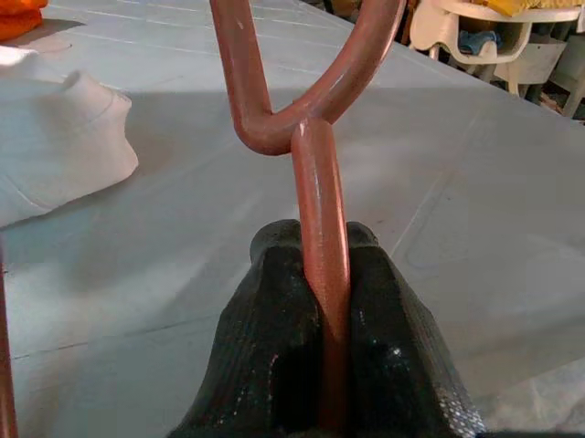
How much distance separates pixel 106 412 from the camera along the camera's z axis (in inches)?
3.72

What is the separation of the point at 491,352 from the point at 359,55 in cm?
11.0

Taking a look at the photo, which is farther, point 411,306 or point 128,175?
point 128,175

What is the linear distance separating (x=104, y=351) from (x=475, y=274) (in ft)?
0.45

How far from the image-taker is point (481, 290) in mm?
146

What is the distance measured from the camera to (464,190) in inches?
8.21

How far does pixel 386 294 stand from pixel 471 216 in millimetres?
144

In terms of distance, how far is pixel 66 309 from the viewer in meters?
0.12

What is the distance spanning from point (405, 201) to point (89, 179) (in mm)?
148

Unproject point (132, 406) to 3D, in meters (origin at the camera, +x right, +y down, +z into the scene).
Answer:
(-0.042, 0.050, 0.098)

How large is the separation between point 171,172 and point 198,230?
0.04 metres

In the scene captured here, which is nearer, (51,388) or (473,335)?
(51,388)

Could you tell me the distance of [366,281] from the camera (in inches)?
2.57

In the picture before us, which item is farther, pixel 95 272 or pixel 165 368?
pixel 95 272

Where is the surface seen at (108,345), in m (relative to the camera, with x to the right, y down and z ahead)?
(-0.053, 0.038, 0.107)

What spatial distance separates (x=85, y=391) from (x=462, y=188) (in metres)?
0.20

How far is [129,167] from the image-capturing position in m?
0.17

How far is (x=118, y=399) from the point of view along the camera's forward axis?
0.10m

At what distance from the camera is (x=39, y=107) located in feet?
0.49

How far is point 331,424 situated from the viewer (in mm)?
64

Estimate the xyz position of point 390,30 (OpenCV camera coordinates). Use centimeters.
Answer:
(2.1, -4.0, 8.0)

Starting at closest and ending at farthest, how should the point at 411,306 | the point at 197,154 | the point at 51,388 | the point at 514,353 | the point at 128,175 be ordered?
the point at 411,306 < the point at 51,388 < the point at 514,353 < the point at 128,175 < the point at 197,154

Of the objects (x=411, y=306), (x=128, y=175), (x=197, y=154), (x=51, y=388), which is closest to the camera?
(x=411, y=306)
